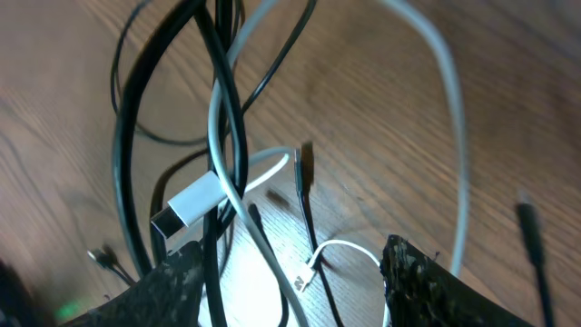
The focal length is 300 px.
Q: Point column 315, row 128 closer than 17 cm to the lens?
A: no
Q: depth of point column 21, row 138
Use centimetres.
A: 43 cm
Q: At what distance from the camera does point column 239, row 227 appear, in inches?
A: 12 in
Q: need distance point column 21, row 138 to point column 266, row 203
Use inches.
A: 16 in
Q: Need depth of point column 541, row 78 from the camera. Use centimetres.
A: 23 cm
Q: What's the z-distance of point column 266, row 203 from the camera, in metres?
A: 0.30 m
